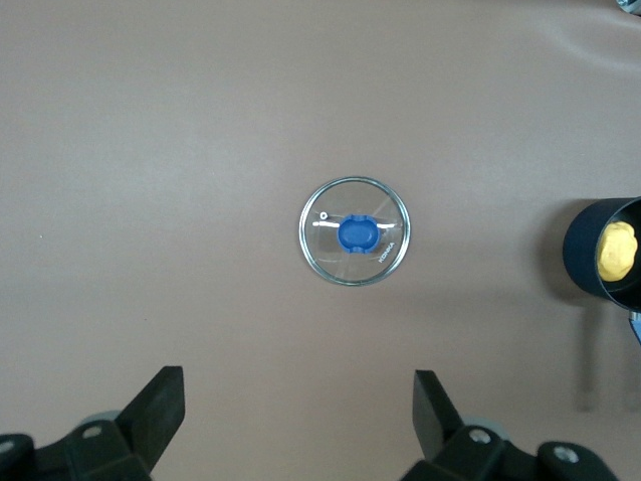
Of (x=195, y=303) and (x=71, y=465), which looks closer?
(x=71, y=465)

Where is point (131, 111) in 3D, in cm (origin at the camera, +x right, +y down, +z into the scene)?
(-29.0, -19.8, 59.7)

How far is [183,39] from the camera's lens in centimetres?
58.9

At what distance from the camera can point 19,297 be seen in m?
0.619

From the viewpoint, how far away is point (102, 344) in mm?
626

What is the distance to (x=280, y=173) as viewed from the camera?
607mm

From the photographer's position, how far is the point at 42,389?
2.072ft

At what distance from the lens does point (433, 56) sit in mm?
595

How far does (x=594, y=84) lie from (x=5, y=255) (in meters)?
0.961

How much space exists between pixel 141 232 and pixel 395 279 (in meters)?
0.409

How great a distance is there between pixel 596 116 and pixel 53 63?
33.05 inches

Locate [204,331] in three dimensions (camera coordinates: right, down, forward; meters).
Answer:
(-0.187, 0.147, 0.626)

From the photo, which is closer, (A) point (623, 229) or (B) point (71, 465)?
(B) point (71, 465)

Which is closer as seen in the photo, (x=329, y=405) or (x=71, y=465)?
(x=71, y=465)

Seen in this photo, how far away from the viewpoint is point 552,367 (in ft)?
2.092

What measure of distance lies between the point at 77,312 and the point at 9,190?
215 mm

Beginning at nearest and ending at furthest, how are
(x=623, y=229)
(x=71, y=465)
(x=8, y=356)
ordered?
(x=71, y=465) < (x=623, y=229) < (x=8, y=356)

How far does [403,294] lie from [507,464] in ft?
1.755

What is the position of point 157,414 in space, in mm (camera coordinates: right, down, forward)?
(-54, 57, 128)

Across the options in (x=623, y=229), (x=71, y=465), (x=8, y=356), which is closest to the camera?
(x=71, y=465)

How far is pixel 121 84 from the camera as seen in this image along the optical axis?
23.37 inches

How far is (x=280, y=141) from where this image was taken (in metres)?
0.603

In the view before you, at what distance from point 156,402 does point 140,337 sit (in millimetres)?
562
